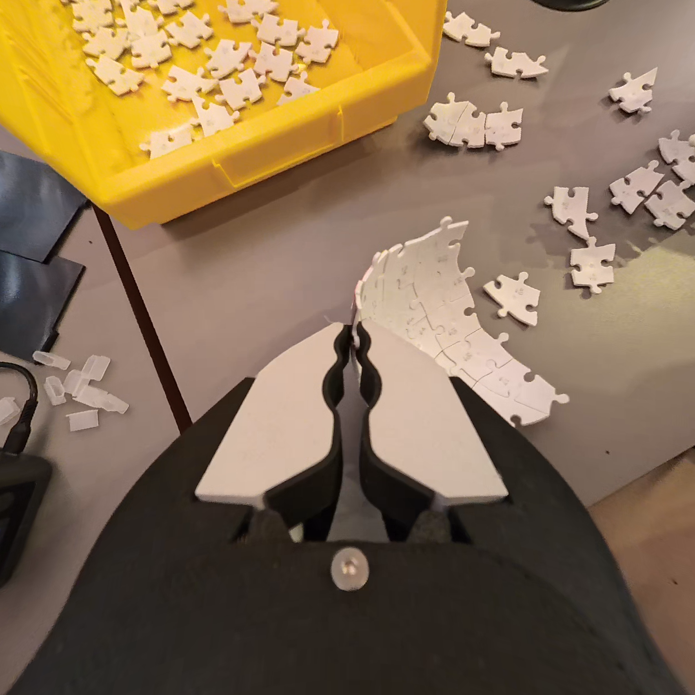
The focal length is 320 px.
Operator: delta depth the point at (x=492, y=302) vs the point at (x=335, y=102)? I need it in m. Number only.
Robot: 0.028
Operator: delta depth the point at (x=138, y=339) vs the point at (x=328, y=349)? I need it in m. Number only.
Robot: 0.110
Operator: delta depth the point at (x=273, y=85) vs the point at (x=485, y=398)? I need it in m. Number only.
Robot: 0.058
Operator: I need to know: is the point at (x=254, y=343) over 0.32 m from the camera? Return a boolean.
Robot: false
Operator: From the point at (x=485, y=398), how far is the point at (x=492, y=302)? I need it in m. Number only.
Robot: 0.066
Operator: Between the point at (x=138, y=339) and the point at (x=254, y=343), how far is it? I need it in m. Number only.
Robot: 0.083
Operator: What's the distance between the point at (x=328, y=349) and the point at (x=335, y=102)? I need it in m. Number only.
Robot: 0.156
